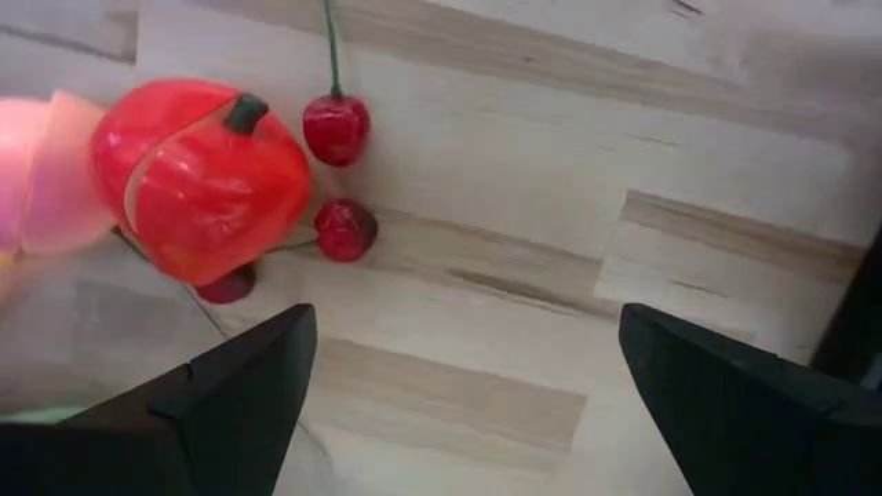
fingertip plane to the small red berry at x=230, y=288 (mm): 54
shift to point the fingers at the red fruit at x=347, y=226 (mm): 42 to the left, 8 up
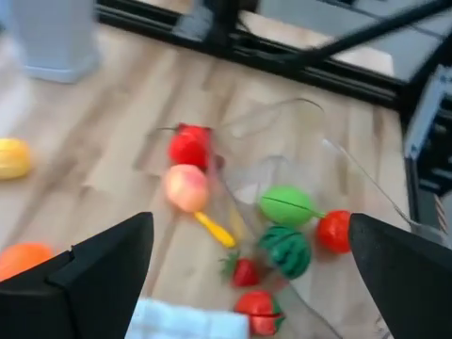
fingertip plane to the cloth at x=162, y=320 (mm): 133
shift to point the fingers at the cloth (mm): 72 to the left, 182 down
